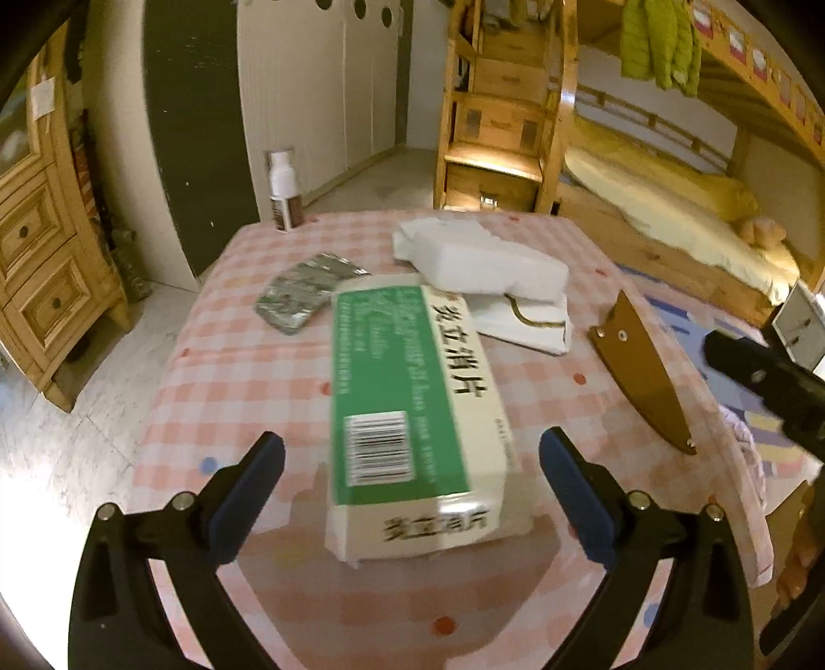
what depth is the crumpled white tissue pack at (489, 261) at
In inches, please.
Around 7.6 in.
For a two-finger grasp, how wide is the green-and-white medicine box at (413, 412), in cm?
Just about 7.9 cm.
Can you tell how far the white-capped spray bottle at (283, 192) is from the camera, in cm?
Its depth is about 27.8 cm.
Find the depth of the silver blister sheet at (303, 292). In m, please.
Roughly 0.218 m.
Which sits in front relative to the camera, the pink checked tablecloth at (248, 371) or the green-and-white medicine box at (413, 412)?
The green-and-white medicine box sits closer.
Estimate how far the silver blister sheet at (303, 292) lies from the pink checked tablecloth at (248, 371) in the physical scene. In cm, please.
About 7.0 cm.
